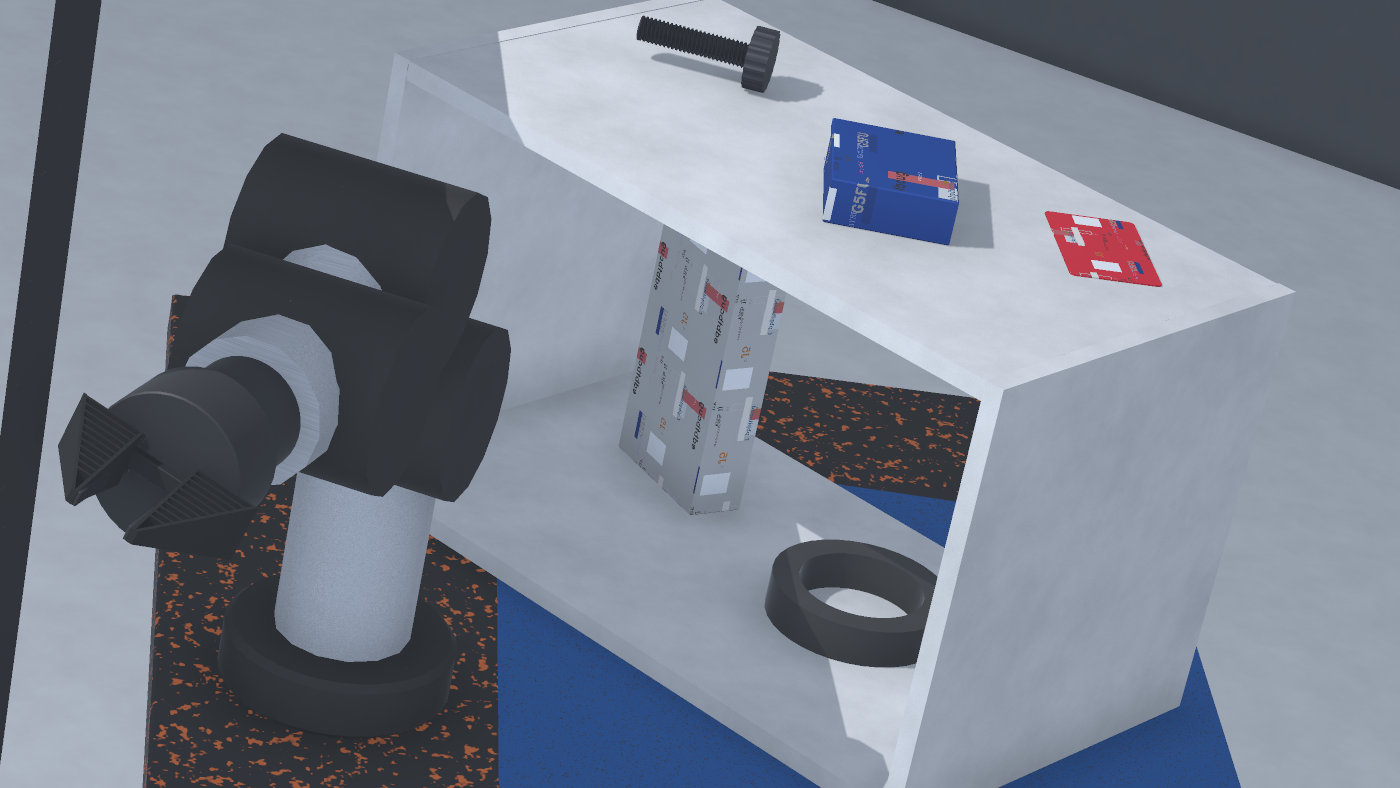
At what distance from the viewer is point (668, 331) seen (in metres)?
2.49

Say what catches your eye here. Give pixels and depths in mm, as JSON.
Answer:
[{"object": "bolt", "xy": [719, 48], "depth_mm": 2410}]

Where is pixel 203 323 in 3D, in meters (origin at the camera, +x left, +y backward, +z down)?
(0.242, -1.962, -0.034)

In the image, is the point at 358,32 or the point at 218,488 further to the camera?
the point at 358,32

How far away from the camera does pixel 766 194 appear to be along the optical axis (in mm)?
2278

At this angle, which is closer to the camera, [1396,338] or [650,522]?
[650,522]

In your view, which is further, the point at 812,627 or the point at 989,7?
the point at 989,7

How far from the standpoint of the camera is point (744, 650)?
2.35 metres

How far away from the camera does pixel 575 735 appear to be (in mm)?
2253

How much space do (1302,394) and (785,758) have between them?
2829 millimetres

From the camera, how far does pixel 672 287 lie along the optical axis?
2484 millimetres

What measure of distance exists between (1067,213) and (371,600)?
47.0 cm

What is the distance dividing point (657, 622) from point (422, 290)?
1.387ft

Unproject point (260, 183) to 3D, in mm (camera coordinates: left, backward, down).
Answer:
(220, -2020, -105)

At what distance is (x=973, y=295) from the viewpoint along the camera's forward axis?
2206 millimetres

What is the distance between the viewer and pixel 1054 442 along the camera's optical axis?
2166 mm

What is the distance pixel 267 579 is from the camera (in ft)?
7.46

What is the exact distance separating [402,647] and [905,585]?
349 mm
